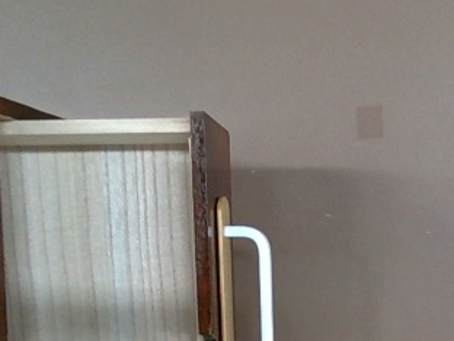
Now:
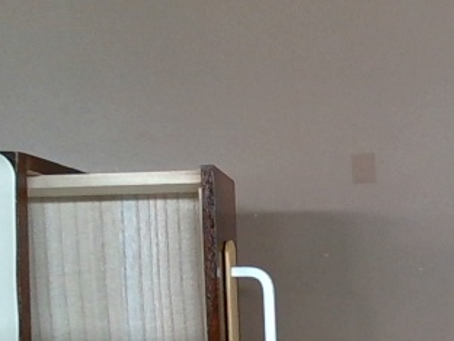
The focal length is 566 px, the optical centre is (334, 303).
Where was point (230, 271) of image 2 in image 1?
[223, 231]
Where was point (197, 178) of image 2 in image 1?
[186, 127]
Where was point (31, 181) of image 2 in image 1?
[2, 127]
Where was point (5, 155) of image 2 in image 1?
out of view
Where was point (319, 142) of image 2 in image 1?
[322, 92]
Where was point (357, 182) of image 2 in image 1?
[362, 137]
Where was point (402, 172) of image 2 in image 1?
[411, 127]
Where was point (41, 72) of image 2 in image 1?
[20, 9]
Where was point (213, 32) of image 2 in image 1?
out of view
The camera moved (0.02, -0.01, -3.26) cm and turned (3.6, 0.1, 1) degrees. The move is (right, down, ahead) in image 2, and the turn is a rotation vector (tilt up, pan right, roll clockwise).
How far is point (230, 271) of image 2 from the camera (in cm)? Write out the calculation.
Same point in image 1: (223, 231)
Lens distortion: small
Without the rotation = (223, 231) rotated by (-3.6, -0.1, -1) degrees = (222, 269)
Disparity in x = 222 - 230 = -8 px, too small to triangulate
Estimated depth ≈ 41.9 cm
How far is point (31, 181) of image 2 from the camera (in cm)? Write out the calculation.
Same point in image 1: (2, 127)
Lens distortion: small
Without the rotation = (2, 127) rotated by (-3.6, -0.1, -1) degrees = (4, 171)
Disparity in x = 4 - 31 = -27 px
Pixels from centre = 4 - 334 = -330 px
Depth = (focal length * move right - pixels from centre * move ahead) / disparity = (566 * 0.02 - (-330) * (-3.26)) / (-27) = (11.32 - 1075.8) / (-27) = -1064.48 / (-27) = 39.4 cm
